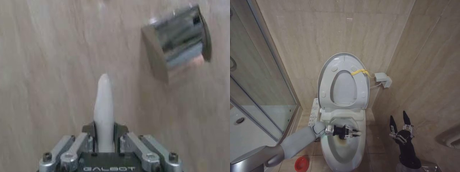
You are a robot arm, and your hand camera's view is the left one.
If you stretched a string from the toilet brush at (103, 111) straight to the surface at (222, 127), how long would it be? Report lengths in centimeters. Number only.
62.2

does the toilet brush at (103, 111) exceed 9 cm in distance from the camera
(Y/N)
Y

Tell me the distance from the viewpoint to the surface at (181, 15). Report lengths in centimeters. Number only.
49.7

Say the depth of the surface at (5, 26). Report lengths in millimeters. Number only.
507

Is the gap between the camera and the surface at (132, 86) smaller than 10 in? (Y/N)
N

